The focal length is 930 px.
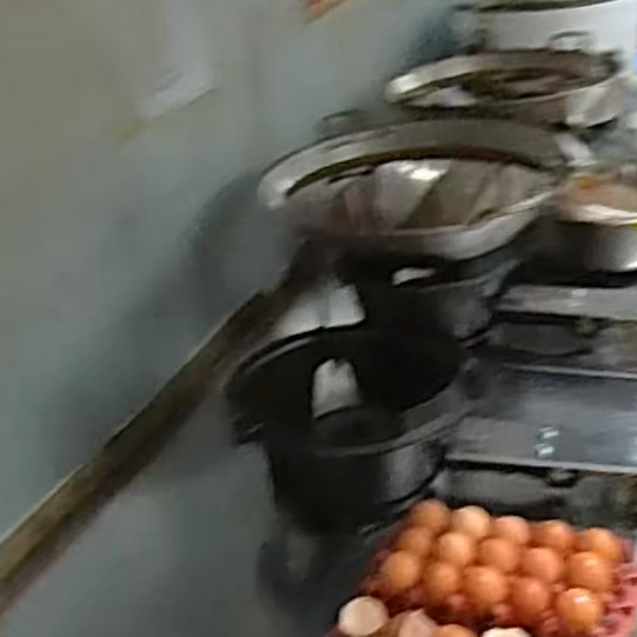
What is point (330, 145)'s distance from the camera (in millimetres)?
1511

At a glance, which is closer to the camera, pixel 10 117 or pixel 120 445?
pixel 10 117

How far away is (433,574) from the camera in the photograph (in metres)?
0.920

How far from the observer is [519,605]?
0.869 metres

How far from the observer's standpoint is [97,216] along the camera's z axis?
125.5 centimetres

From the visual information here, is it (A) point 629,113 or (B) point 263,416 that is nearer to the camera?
(B) point 263,416

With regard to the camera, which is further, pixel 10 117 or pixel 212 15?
pixel 212 15

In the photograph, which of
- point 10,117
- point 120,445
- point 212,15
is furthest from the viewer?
point 212,15

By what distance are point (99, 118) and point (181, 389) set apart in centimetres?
39.3

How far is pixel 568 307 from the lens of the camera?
4.589ft

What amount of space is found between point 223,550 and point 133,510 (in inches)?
5.57

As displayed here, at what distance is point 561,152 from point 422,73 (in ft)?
2.470

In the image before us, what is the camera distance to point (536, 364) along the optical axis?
4.686 feet

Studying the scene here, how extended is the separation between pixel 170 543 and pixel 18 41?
0.655m

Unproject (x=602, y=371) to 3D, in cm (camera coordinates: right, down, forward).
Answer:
(43.2, 8.1, 139.2)

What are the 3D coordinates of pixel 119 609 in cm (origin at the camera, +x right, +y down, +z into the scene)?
(-25.8, 37.6, 118.0)

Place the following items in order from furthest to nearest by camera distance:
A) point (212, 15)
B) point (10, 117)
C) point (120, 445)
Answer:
point (212, 15), point (120, 445), point (10, 117)

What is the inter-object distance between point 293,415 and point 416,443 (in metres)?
0.203

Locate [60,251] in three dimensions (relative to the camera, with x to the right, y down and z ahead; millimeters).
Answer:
(-328, -83, 1208)

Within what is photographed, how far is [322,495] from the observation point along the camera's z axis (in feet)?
3.752

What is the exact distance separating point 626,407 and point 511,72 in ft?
3.481

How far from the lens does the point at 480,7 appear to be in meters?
2.221

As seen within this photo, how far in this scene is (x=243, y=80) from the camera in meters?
1.528
